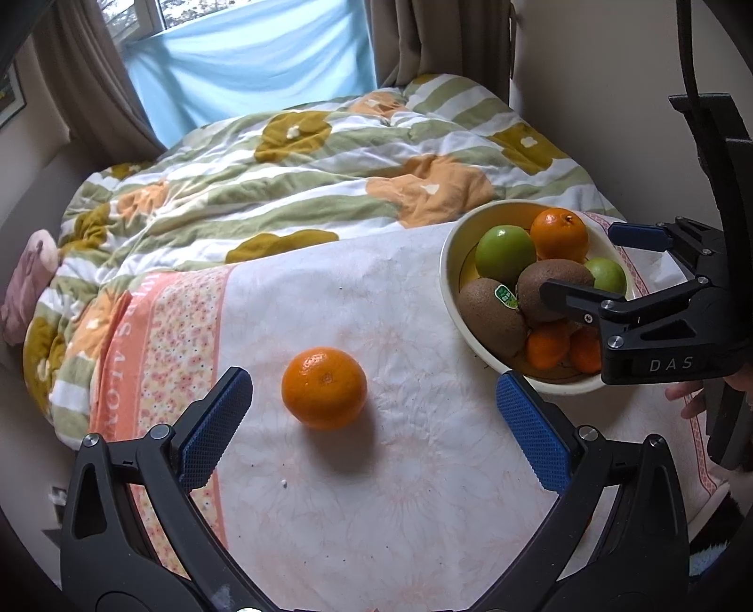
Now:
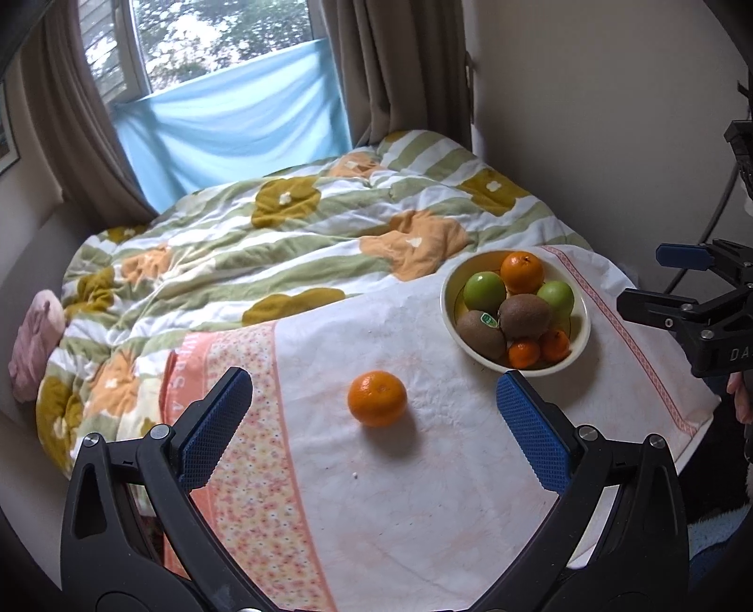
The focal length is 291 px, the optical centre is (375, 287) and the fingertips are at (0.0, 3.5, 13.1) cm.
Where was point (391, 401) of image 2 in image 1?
[339, 398]
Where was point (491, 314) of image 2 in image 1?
[510, 287]
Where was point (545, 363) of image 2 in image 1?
[576, 372]
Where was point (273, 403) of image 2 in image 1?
[208, 367]
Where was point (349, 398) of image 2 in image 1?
[283, 383]
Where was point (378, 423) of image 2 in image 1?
[319, 425]
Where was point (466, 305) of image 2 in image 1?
[477, 269]
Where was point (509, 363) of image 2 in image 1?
[526, 363]
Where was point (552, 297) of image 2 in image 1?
[599, 277]
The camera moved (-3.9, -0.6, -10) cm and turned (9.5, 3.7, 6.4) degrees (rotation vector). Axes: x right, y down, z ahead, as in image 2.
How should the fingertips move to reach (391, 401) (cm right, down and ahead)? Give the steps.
Match in image 1: (339, 398)
Lens distortion: small
Corrected for the turn = (339, 398) rotated by (-9.5, -3.7, -6.4) degrees = (333, 464)
Parallax in y = 464 - 401 = 63 px
Pixels from centre = 464 - 287 = 177 px
Depth = (focal length × move down - pixels from centre × move ahead) / parallax = (291 × (-0.6) - 177 × (-10)) / 63 = (-174.6 - (-1770)) / 63 = 1595.4 / 63 = 25.3 cm
Right of the camera ≈ 1.5 cm
Down from the camera ≈ 10.5 cm
From the fingertips = (right, down, depth) - fingertips = (1.5, 10.5, 25.3) - (0.0, 3.5, 13.1) = (1.5, 7.0, 12.2) cm
Between the fingers? no
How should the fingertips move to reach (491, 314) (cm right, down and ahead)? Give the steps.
Match in image 1: (510, 287)
Lens distortion: small
Corrected for the turn = (510, 287) rotated by (-9.5, -3.7, -6.4) degrees = (491, 321)
Parallax in y = 321 - 314 = 7 px, too small to triangulate
Depth by eye ≈ 32.3 cm
Right of the camera ≈ 13.8 cm
Down from the camera ≈ 3.1 cm
From the fingertips = (right, down, depth) - fingertips = (13.8, 3.1, 32.3) - (0.0, 3.5, 13.1) = (13.8, -0.4, 19.2) cm
Between the fingers? no
